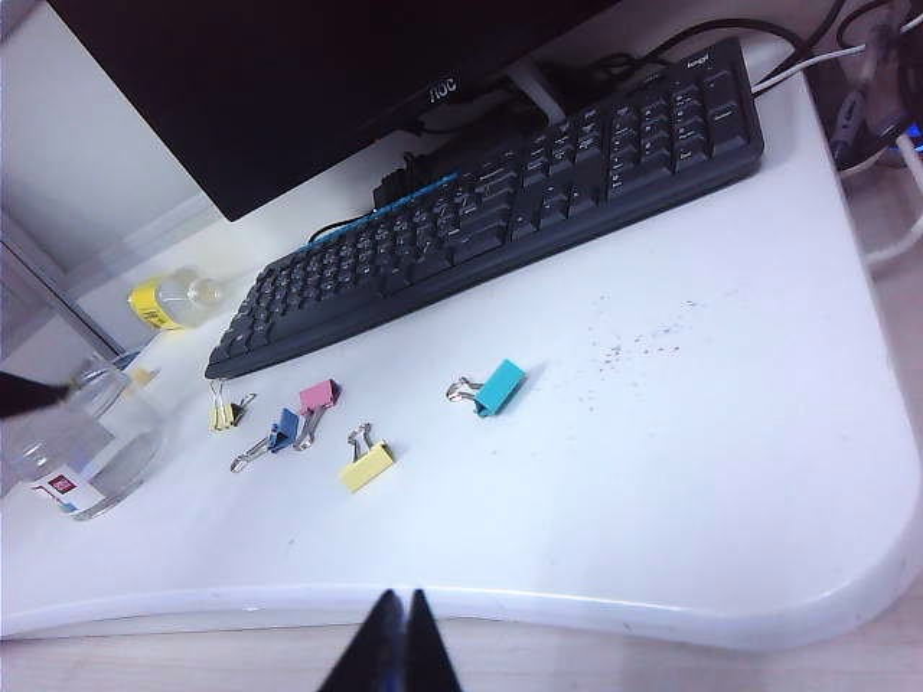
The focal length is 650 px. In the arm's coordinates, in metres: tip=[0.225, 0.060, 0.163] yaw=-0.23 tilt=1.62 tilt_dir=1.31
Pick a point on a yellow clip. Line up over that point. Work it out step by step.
Yellow clip: pixel (367, 464)
Spot straight below the gripper: below the picture
Offset right in the picture ≈ -0.100 m
Offset up in the picture ≈ 0.185 m
Picture right, in the arm's axes = (cos(yaw), sin(yaw)) = (cos(-0.23), sin(-0.23)) = (0.974, -0.228)
Picture up, in the arm's axes = (-sin(yaw), cos(yaw)) = (0.228, 0.974)
Move = offset right × picture right + offset up × picture up = -0.100 × (0.974, -0.228) + 0.185 × (0.228, 0.974) = (-0.055, 0.203) m
Goal = tip + move = (0.225, 0.060) + (-0.055, 0.203) = (0.170, 0.263) m
Distance to move = √((-0.055)² + 0.203²) = 0.210 m
Lined up before the move (within 0.02 m)? 0.210 ≥ 0.02, so no
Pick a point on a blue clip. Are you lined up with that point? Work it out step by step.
Blue clip: pixel (492, 395)
Spot straight below the gripper: below the picture
Offset right in the picture ≈ -0.027 m
Offset up in the picture ≈ 0.184 m
Picture right, in the arm's axes = (cos(yaw), sin(yaw)) = (cos(-0.23), sin(-0.23)) = (0.974, -0.228)
Picture up, in the arm's axes = (-sin(yaw), cos(yaw)) = (0.228, 0.974)
Move = offset right × picture right + offset up × picture up = -0.027 × (0.974, -0.228) + 0.184 × (0.228, 0.974) = (0.016, 0.185) m
Goal = tip + move = (0.225, 0.060) + (0.016, 0.185) = (0.241, 0.245) m
Distance to move = √(0.016² + 0.185²) = 0.186 m
Lined up (within 0.02 m)? 0.186 ≥ 0.02, so no
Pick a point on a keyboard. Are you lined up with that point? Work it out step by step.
Keyboard: pixel (642, 152)
Spot straight below the gripper: below the picture
Offset right in the picture ≈ 0.087 m
Offset up in the picture ≈ 0.315 m
Picture right, in the arm's axes = (cos(yaw), sin(yaw)) = (cos(-0.23), sin(-0.23)) = (0.974, -0.228)
Picture up, in the arm's axes = (-sin(yaw), cos(yaw)) = (0.228, 0.974)
Move = offset right × picture right + offset up × picture up = 0.087 × (0.974, -0.228) + 0.315 × (0.228, 0.974) = (0.157, 0.287) m
Goal = tip + move = (0.225, 0.060) + (0.157, 0.287) = (0.382, 0.347) m
Distance to move = √(0.157² + 0.287²) = 0.327 m
Lined up (within 0.02 m)? 0.327 ≥ 0.02, so no
